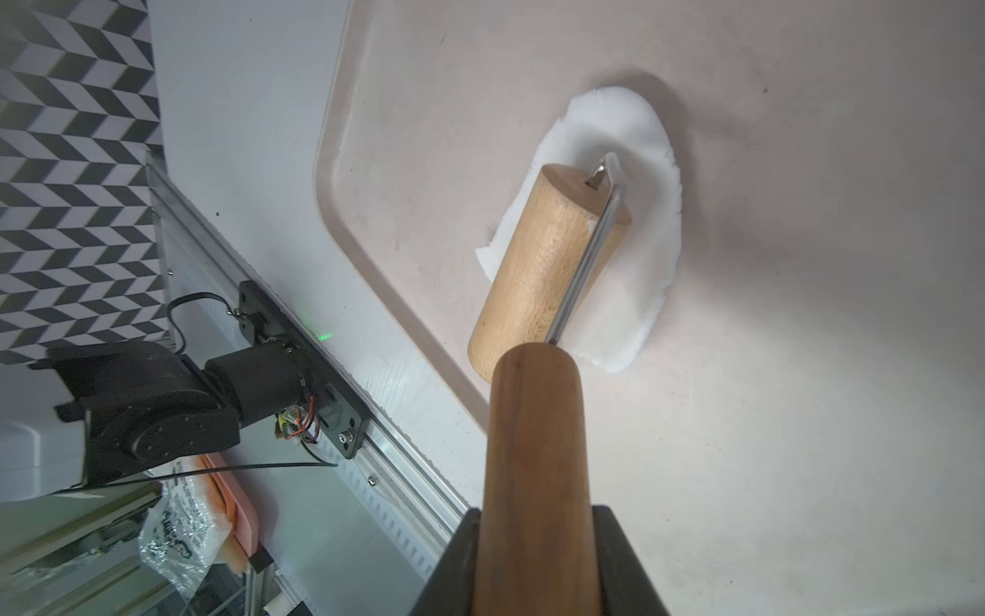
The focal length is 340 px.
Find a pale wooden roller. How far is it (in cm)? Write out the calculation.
Position in the image: (566, 206)
Edge pixels: (489, 381), (580, 170)
Span in pixels = √((580 - 489)² + (381 - 170)²) = 230 px
Real span ≈ 8.4 cm
Distance from the camera = focal length · real span / span in pixels = 340 · 8.4 / 230 = 12.4 cm
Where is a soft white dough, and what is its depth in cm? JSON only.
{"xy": [610, 118], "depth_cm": 14.3}
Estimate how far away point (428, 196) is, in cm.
20.6
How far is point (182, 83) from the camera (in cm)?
32.4
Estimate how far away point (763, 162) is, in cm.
12.6
